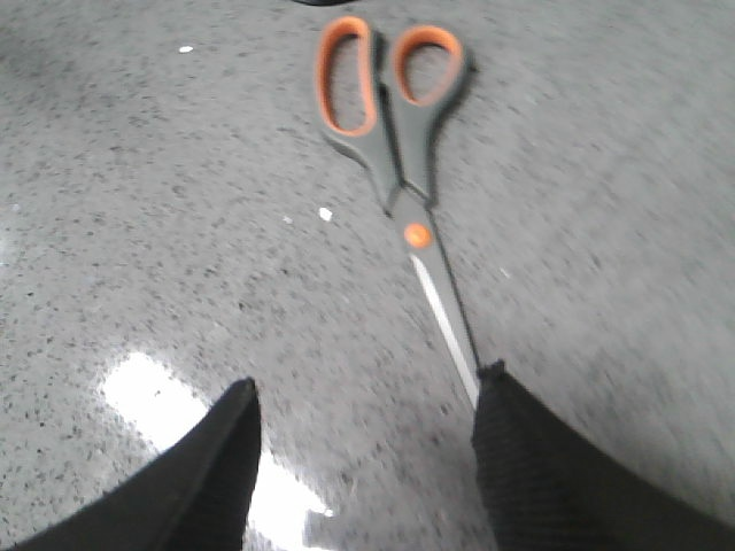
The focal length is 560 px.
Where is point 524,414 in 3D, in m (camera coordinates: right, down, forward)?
(0.025, 0.025, 0.093)

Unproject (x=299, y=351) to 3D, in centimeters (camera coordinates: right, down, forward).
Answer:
(-3.1, 3.7, 23.7)

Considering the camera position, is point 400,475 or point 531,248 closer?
point 400,475

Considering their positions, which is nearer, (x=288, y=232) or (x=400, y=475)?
(x=400, y=475)

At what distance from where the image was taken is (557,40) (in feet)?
0.914

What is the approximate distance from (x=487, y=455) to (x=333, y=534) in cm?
12.9

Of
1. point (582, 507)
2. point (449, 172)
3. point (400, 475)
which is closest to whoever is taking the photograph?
point (582, 507)

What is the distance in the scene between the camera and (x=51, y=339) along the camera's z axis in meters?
0.249

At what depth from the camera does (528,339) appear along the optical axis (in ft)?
0.754

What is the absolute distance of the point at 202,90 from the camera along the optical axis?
0.942ft

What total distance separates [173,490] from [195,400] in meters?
0.168

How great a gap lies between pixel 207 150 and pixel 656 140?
20.9 cm

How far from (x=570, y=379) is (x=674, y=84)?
5.87 inches

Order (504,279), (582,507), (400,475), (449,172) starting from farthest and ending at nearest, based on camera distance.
1. (449,172)
2. (504,279)
3. (400,475)
4. (582,507)

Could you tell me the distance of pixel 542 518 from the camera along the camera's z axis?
79mm

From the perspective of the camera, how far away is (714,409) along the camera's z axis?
21.4cm

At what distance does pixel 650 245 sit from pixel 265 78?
0.647 feet

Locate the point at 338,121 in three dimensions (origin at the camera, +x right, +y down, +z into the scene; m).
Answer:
(-0.016, -0.069, 0.274)

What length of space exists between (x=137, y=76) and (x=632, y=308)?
0.862 ft

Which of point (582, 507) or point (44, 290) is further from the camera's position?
point (44, 290)

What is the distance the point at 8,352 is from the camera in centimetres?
24.9

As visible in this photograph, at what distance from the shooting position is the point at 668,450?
0.211 m

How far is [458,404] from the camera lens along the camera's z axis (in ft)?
0.734
